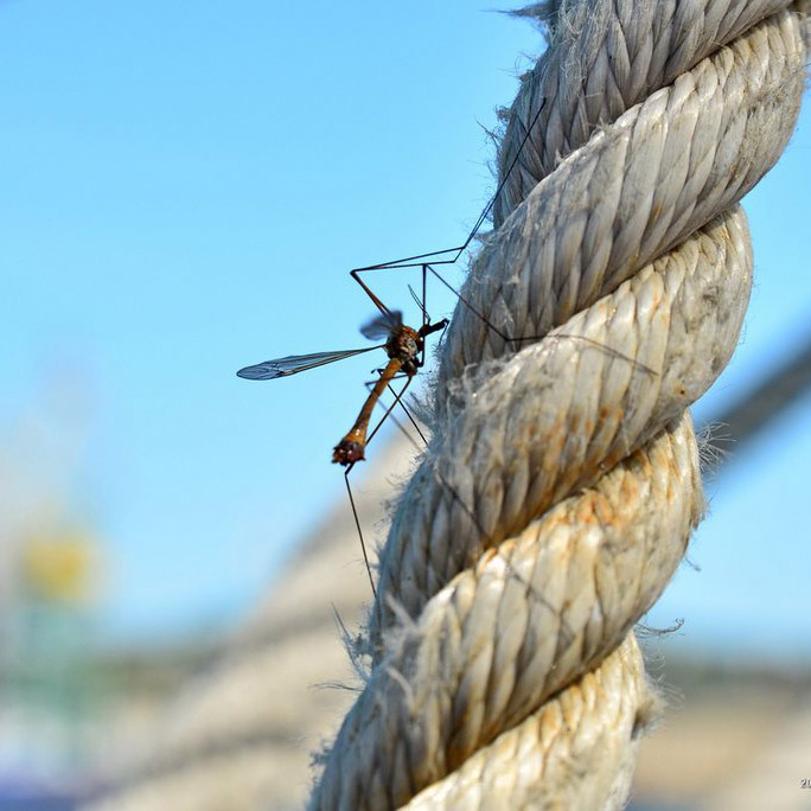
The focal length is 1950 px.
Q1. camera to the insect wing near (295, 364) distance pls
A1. about 8.4 inches

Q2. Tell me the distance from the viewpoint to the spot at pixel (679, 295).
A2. about 5.6 inches

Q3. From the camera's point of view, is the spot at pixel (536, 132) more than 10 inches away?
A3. nope

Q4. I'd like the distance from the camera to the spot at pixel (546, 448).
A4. about 5.5 inches

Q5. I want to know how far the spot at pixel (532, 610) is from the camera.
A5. about 5.4 inches

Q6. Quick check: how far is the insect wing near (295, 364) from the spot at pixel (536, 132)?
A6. about 2.8 inches

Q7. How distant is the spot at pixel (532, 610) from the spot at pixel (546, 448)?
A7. about 0.5 inches

